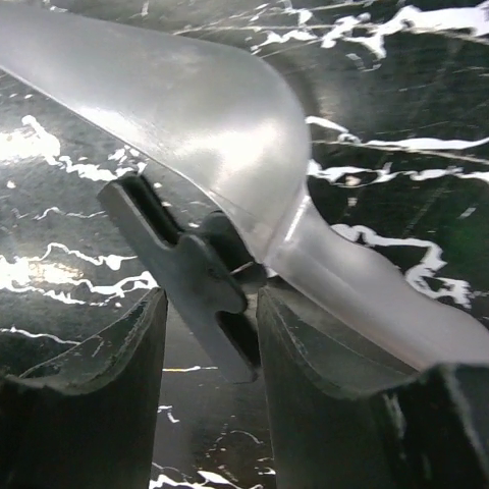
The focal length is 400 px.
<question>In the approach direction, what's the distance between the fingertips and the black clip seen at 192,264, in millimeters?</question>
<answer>15 millimeters</answer>
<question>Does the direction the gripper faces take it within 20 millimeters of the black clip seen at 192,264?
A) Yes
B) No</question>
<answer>A</answer>
